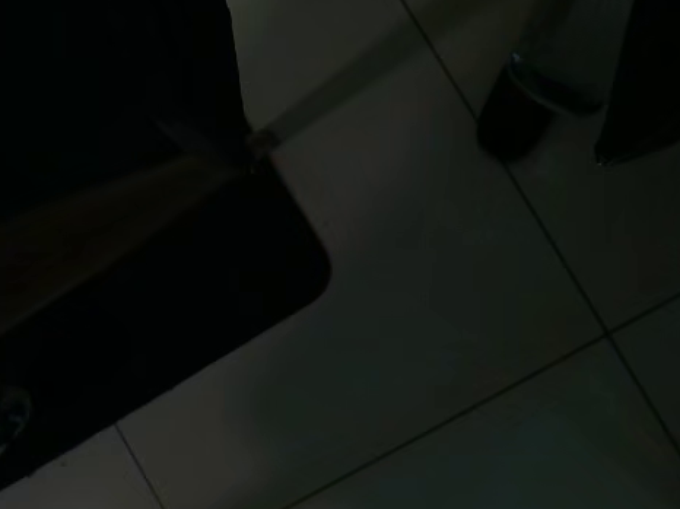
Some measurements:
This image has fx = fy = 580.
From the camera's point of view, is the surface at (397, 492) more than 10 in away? Yes
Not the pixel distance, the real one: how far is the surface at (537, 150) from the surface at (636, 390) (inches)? 11.3 in
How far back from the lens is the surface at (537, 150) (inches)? 24.4 in
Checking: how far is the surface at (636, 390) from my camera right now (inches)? 24.4 in
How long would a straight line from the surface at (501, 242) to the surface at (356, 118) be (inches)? 8.5 in
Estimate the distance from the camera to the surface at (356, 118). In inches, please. 25.9 in
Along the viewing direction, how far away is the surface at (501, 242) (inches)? 25.1 in
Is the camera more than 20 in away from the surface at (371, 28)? Yes
